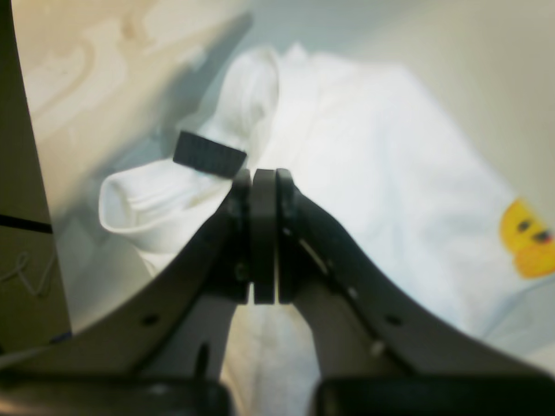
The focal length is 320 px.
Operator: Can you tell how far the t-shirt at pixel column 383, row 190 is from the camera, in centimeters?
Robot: 20.2 cm
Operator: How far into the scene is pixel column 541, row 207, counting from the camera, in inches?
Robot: 7.1 in
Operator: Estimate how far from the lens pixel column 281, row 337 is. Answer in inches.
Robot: 8.1 in
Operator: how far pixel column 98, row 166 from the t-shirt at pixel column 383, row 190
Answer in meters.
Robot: 0.231 m
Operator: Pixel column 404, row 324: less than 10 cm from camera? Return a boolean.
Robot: True
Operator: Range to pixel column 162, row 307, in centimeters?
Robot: 6.2 cm
